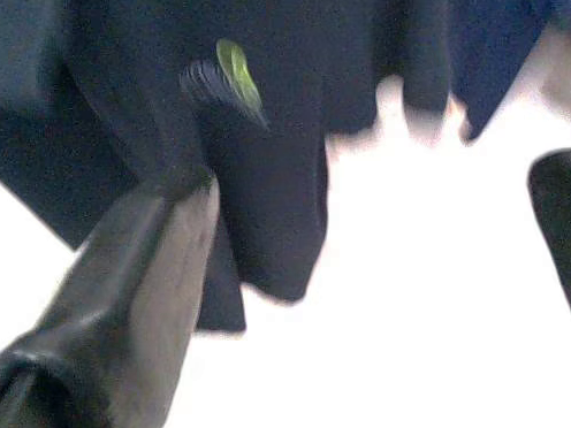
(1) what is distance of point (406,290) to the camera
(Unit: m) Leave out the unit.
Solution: 0.881
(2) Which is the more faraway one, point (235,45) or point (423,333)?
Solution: point (423,333)
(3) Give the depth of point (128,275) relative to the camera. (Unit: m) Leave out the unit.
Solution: 0.063
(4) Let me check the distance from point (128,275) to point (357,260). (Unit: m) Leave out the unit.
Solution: 0.857
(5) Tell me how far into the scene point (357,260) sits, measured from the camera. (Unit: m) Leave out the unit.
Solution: 0.901
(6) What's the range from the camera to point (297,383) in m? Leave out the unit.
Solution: 0.794
